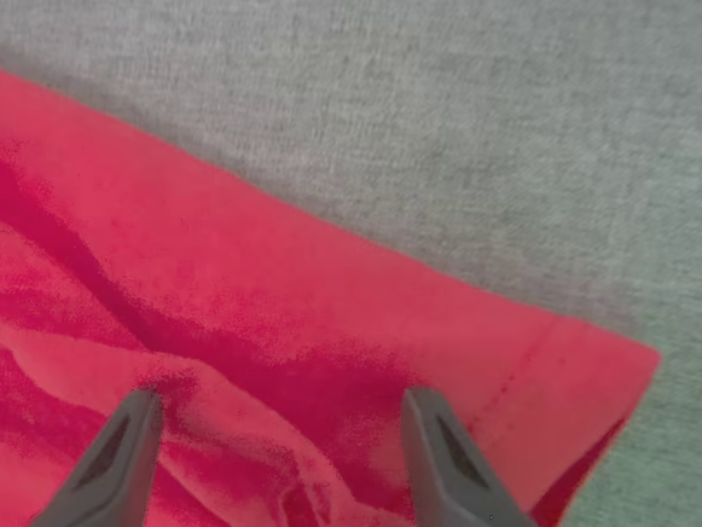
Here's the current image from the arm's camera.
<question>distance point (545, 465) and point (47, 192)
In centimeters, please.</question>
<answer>Close to 12.5 cm.</answer>
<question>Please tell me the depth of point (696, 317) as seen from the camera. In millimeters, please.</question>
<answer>Point (696, 317) sits about 125 mm away.</answer>
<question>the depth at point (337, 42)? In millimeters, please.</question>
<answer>Roughly 141 mm from the viewpoint.</answer>
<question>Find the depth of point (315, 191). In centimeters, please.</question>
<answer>Approximately 14.2 cm.</answer>
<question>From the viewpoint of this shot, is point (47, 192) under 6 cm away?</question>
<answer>Nope</answer>
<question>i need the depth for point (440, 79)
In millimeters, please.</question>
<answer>The camera is 137 mm from point (440, 79).</answer>
